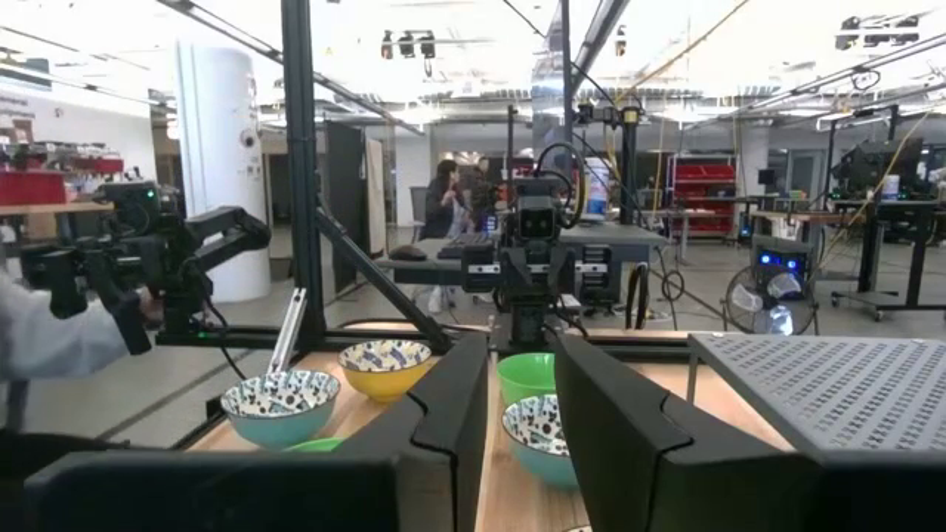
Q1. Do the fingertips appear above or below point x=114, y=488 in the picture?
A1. above

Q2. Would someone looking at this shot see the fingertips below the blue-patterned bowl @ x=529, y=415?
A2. no

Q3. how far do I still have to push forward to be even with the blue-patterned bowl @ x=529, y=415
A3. 309 mm

